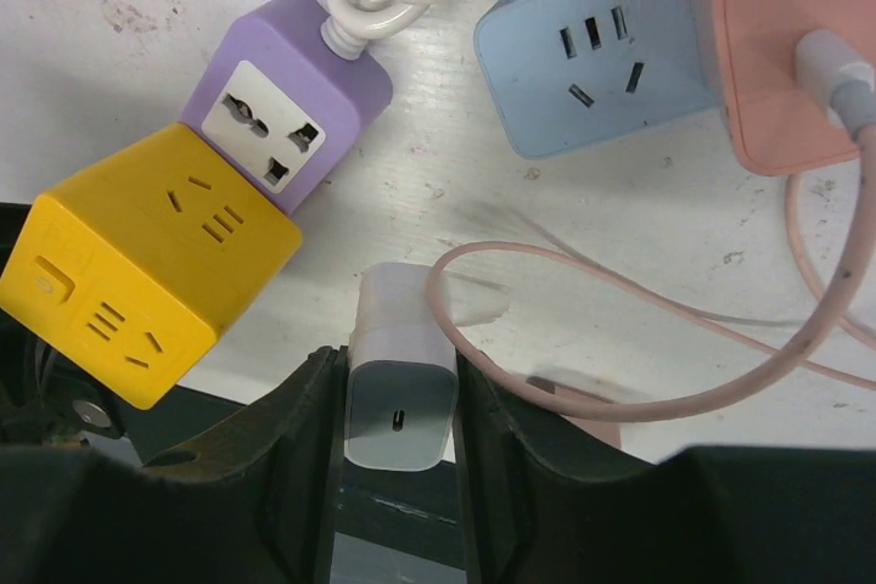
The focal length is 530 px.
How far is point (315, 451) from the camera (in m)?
0.100
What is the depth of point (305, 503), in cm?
9.2
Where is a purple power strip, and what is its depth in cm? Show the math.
Pixel: (340, 90)
Edges: (224, 39), (348, 150)
Apparent size = sqrt((348 - 224)^2 + (150 - 39)^2) = 166 px
Real size: about 4.8 cm
Distance = focal length * real size / apparent size = 530 * 4.8 / 166 = 15.3 cm
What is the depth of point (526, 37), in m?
0.136
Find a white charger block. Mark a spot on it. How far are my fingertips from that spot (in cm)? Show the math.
Where the fingertips would meet: pixel (399, 356), depth: about 14.9 cm
White charger block: pixel (400, 396), depth: about 12.8 cm
Forward = object depth - fingertip depth = 12.8 - 14.9 = -2.1 cm
Right of the fingertips: about 0.1 cm
Down from the fingertips: about 0.7 cm
Straight-line distance = sqrt(forward^2 + right^2 + down^2) = sqrt((-2.1)^2 + 0.1^2 + 0.7^2) = 2.2 cm
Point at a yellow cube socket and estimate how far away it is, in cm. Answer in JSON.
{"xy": [153, 243], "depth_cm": 14.6}
